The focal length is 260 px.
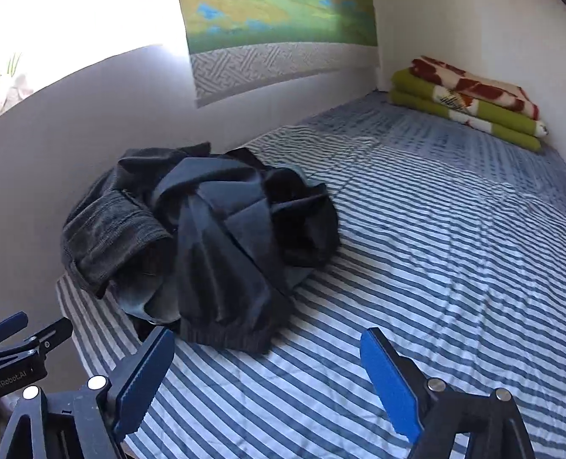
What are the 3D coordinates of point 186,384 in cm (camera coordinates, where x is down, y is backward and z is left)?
(17.1, -24.2, 10.7)

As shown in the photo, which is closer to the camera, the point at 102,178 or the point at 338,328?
the point at 338,328

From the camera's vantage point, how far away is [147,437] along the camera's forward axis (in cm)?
18.8

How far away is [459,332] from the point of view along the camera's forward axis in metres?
0.258

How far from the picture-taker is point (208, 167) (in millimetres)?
371

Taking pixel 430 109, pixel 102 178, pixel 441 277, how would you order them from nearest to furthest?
pixel 441 277, pixel 102 178, pixel 430 109

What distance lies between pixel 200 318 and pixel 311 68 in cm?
118.9

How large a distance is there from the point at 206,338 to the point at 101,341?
7.31 inches

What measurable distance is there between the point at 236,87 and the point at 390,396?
0.919 metres

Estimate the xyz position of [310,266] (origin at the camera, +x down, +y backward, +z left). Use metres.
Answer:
(0.050, -0.353, -0.038)

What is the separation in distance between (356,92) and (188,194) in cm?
152.9

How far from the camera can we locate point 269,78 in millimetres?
893

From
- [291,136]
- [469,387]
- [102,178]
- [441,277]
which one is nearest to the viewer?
[469,387]

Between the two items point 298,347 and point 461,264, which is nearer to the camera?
point 298,347

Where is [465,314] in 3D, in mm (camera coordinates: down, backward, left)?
(104, -277, -247)

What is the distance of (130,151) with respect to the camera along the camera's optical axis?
0.445 m

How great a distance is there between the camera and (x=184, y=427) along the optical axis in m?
0.200

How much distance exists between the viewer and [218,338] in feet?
0.910

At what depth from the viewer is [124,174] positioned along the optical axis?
397 mm

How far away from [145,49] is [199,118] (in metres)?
0.288

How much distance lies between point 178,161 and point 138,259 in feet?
0.650

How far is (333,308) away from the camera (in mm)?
312

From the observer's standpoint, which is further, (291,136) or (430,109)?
(430,109)
